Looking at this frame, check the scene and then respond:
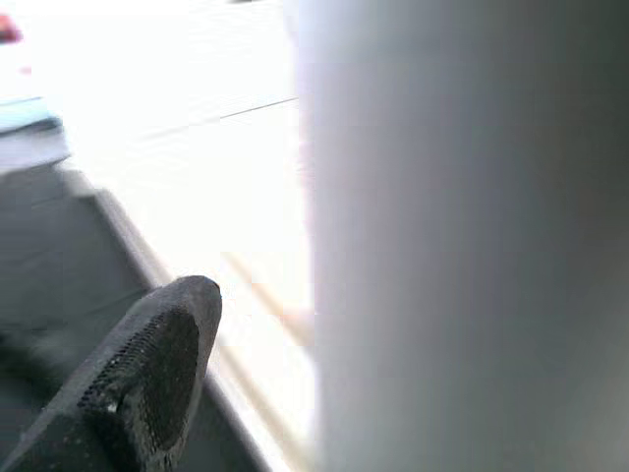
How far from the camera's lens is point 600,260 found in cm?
11.2

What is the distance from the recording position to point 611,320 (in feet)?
0.38

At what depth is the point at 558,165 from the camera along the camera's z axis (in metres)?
0.11

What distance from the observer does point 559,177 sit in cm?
11.2

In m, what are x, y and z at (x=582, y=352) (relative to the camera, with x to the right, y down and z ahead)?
(0.078, 0.035, 0.117)

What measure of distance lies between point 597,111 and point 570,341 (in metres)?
0.07

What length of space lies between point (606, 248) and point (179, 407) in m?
0.12

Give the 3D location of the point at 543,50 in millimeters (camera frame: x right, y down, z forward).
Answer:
(62, -49, 107)

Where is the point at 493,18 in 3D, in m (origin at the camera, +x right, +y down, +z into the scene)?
(0.045, -0.053, 0.099)

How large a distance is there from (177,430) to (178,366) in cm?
1.1

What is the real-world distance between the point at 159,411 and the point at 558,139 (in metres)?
0.12

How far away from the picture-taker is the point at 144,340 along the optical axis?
2.69 inches

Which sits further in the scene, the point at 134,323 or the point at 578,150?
the point at 578,150

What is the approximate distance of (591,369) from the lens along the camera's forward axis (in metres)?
0.12

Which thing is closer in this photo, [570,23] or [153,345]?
[153,345]

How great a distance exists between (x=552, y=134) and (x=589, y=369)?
0.07 meters

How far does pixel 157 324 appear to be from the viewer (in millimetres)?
73

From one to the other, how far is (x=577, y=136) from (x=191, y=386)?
0.11m

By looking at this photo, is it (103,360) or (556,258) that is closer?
(103,360)

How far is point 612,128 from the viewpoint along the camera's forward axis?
10.4 centimetres

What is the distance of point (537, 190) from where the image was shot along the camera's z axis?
11.6 centimetres
